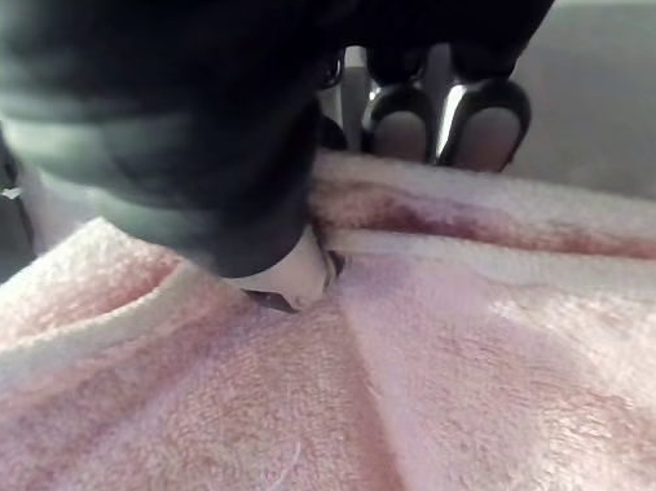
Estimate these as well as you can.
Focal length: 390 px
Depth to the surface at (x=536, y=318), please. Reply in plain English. The surface at (x=536, y=318) sits 0.087 m from the camera.
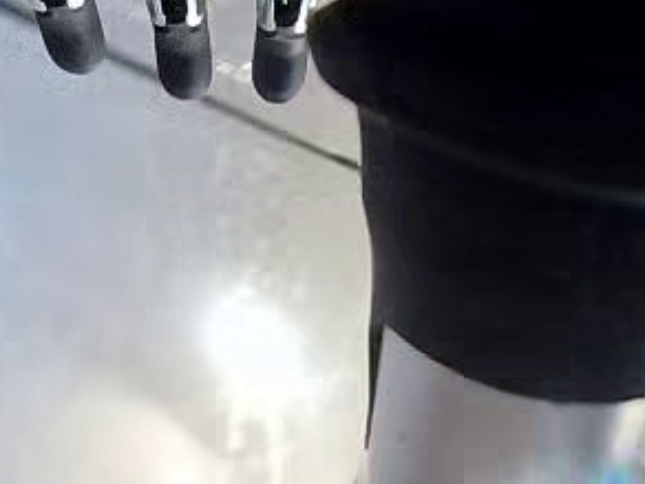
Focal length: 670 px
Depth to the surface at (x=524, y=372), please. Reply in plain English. The surface at (x=524, y=372) sits 0.071 m from the camera.
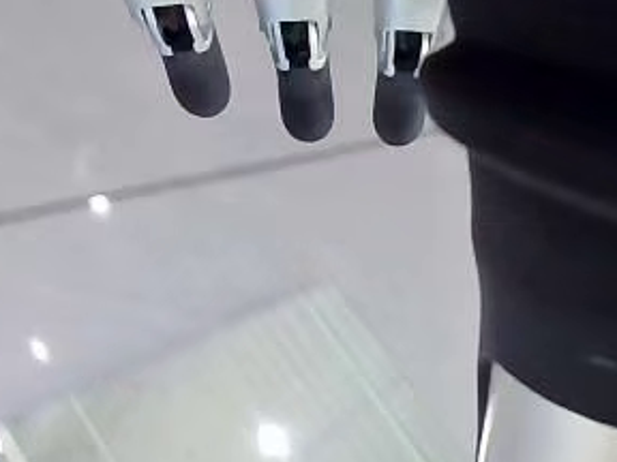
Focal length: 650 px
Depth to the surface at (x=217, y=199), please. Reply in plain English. The surface at (x=217, y=199) sits 0.747 m from the camera.
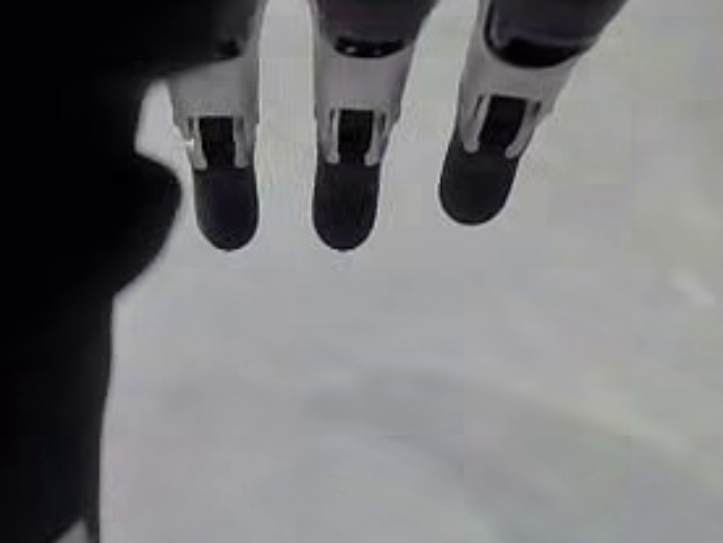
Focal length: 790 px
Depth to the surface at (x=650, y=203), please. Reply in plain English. The surface at (x=650, y=203) sits 0.325 m from the camera.
